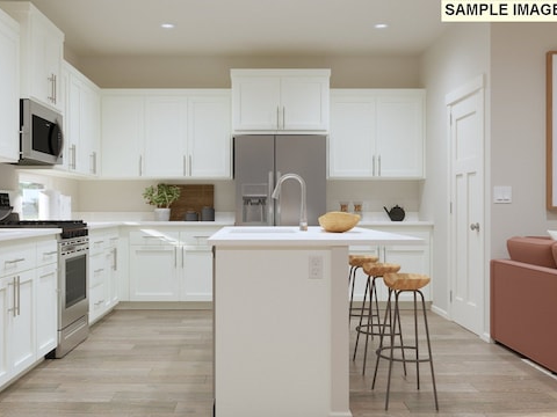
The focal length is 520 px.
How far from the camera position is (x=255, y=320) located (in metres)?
2.54

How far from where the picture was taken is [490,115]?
4134 millimetres

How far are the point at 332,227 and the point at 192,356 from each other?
1.47 m

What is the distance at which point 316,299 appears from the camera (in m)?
2.56

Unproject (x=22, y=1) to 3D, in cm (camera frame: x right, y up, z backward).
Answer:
(-186, 151, -369)

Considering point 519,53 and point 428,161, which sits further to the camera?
point 428,161

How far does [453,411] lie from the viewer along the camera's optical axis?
9.09 feet

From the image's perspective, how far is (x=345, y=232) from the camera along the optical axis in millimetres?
3168

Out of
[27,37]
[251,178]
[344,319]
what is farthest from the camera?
[251,178]

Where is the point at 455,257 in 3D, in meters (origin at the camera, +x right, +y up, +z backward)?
(1.63, -0.46, -4.88)

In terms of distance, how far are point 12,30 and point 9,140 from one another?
777mm

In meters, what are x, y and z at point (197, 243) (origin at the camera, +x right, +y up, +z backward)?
(-0.85, -0.37, -5.40)

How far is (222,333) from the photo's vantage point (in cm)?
253

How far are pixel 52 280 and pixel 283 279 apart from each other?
1847mm

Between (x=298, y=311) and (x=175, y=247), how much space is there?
10.1 ft

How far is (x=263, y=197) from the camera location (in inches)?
215

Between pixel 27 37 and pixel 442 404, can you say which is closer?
pixel 442 404

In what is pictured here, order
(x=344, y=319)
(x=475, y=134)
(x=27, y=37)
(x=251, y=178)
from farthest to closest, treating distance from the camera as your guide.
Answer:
(x=251, y=178), (x=475, y=134), (x=27, y=37), (x=344, y=319)

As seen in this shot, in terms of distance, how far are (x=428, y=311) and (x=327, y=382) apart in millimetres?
3314

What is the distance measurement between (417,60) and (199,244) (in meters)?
3.31

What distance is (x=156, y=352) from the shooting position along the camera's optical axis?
12.5 ft

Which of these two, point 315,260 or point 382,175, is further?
point 382,175

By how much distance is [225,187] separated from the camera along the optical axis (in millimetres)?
6046
